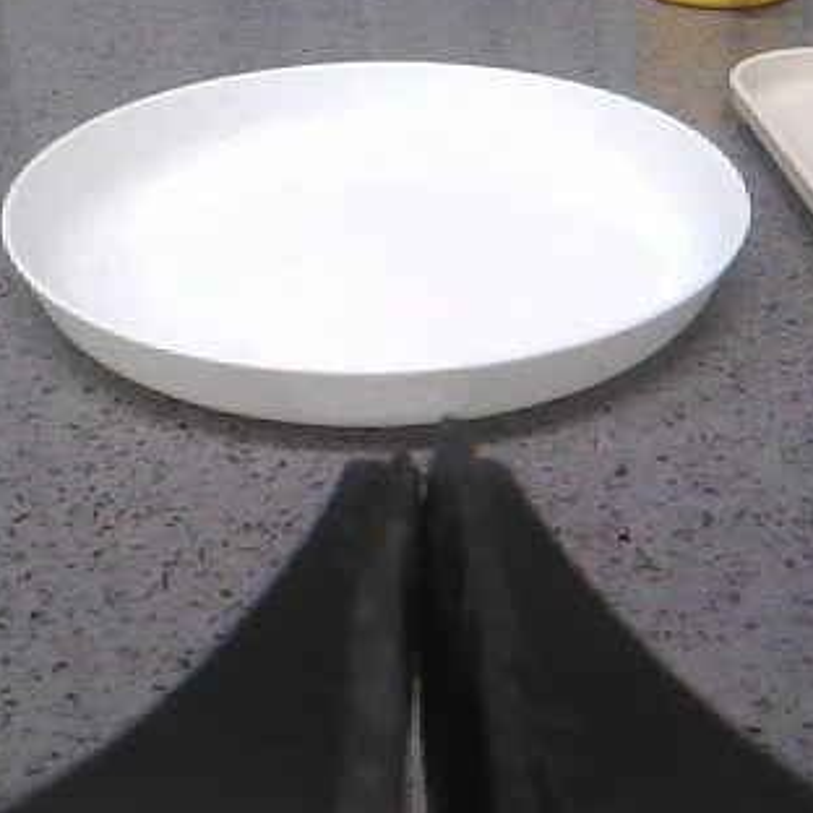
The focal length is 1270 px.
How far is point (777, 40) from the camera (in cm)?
51.2
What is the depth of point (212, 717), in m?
0.075
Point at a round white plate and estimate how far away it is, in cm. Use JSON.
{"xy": [376, 225], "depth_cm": 35.5}
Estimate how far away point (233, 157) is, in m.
0.392
